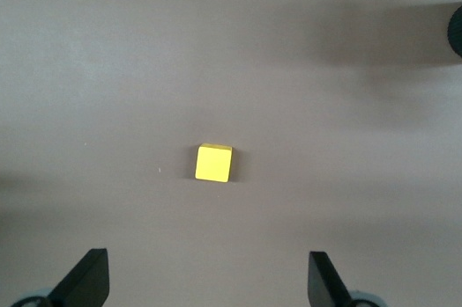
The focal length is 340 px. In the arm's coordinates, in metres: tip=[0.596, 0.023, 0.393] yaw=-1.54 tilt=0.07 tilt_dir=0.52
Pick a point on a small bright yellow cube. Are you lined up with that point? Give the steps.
Small bright yellow cube: pixel (215, 157)
Where the gripper would land: (233, 158)
Gap right in the picture ≈ -0.025 m
Gap up in the picture ≈ 0.009 m
Picture right, in the arm's axes = (cos(yaw), sin(yaw)) = (cos(-1.54), sin(-1.54)) = (0.031, -1.000)
Picture up, in the arm's axes = (-sin(yaw), cos(yaw)) = (1.000, 0.031)
Move = gap right × picture right + gap up × picture up = -0.025 × (0.031, -1.000) + 0.009 × (1.000, 0.031) = (0.008, 0.025) m
Goal = tip + move = (0.596, 0.023) + (0.008, 0.025) = (0.604, 0.048) m
Distance to move = √(0.008² + 0.025²) = 0.026 m
Lined up (within 0.02 m)? 0.026 ≥ 0.02, so no
